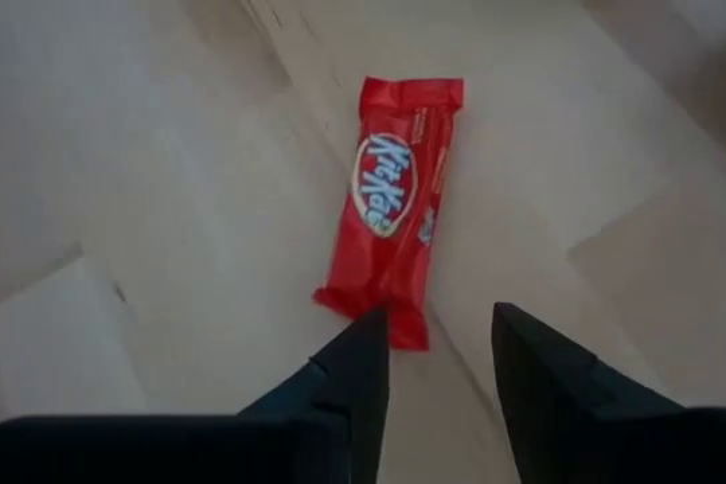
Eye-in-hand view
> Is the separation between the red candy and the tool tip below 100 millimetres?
Yes
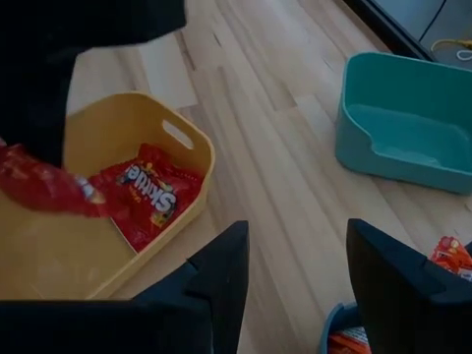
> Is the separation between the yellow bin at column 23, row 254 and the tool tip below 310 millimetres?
Yes
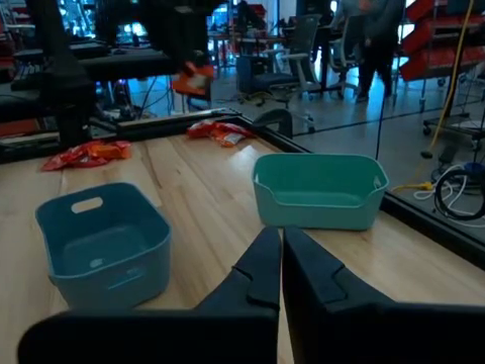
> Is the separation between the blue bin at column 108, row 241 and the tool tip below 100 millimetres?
No
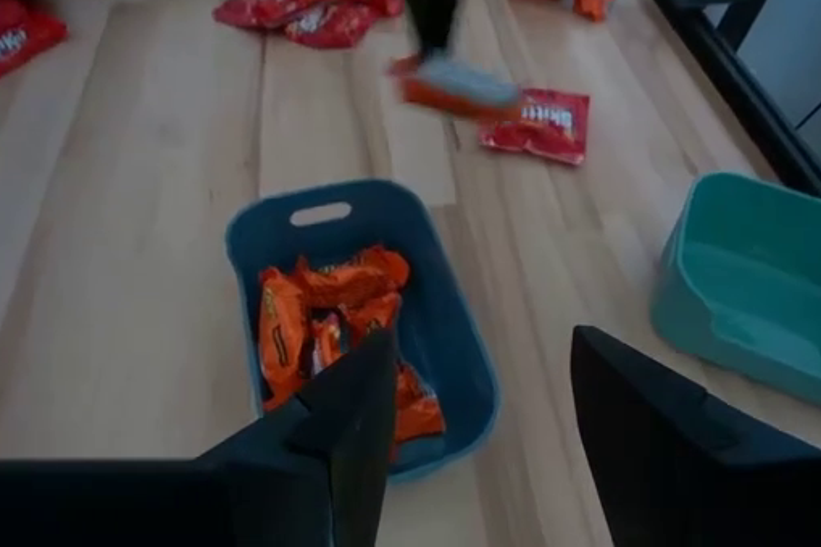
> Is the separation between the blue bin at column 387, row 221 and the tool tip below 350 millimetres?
Yes
